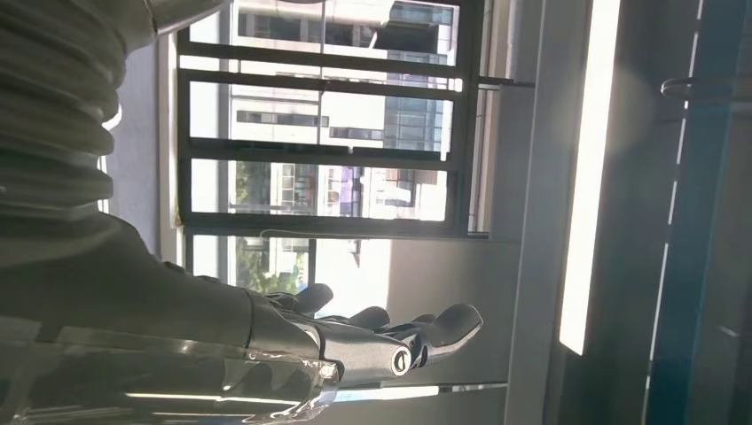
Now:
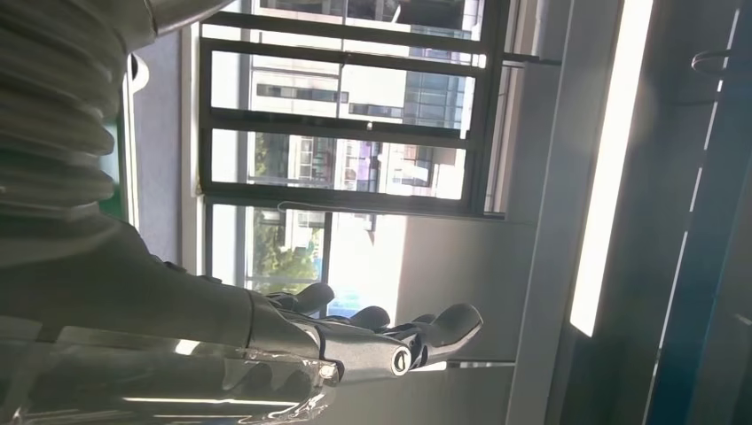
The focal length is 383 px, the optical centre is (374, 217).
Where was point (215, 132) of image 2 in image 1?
[195, 161]
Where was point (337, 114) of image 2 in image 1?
[318, 139]
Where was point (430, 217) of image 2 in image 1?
[415, 239]
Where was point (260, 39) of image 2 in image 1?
[239, 69]
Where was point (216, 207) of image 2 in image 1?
[197, 238]
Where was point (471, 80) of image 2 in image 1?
[449, 102]
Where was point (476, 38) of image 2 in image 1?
[452, 63]
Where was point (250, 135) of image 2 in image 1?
[231, 163]
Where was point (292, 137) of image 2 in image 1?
[273, 163]
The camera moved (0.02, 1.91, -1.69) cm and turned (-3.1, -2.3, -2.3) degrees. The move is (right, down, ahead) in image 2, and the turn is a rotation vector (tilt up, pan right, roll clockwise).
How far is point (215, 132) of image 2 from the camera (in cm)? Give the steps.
Same point in image 1: (195, 161)
Lens distortion: small
With the camera's turn undone = (195, 161) rotated by (3.1, 2.3, 2.3) degrees = (215, 134)
Disparity in y = 134 − 132 = 2 px, too small to triangulate
Depth by eye ≈ 287.3 cm
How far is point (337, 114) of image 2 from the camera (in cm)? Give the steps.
Same point in image 1: (318, 139)
Lens distortion: small
With the camera's turn undone = (318, 139) rotated by (3.1, 2.3, 2.3) degrees = (337, 116)
Disparity in y = 116 − 114 = 2 px, too small to triangulate
Depth by eye ≈ 282.3 cm
